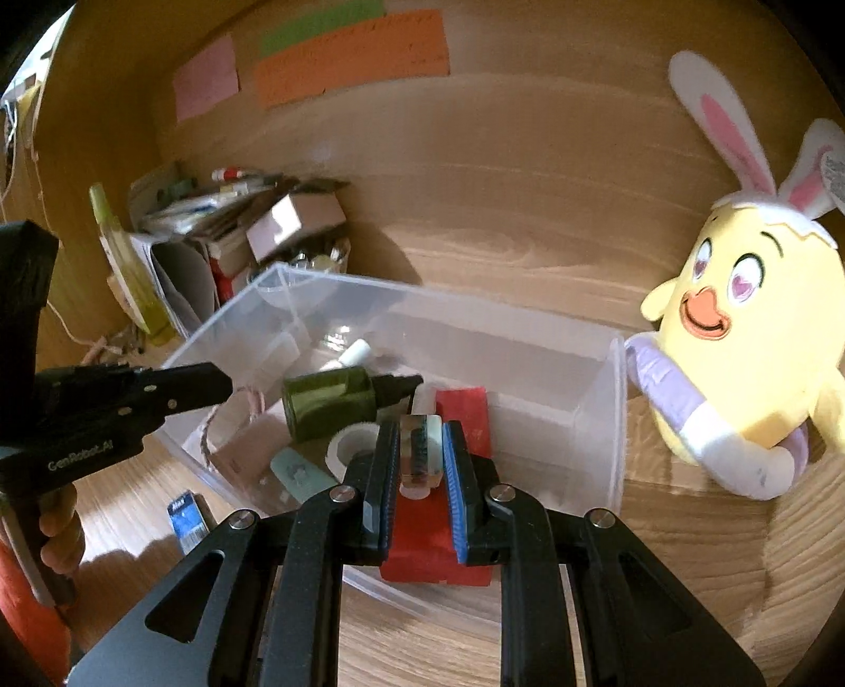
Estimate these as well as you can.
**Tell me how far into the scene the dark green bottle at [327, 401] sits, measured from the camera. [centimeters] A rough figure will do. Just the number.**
18

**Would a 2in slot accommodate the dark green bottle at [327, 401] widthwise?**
Yes.

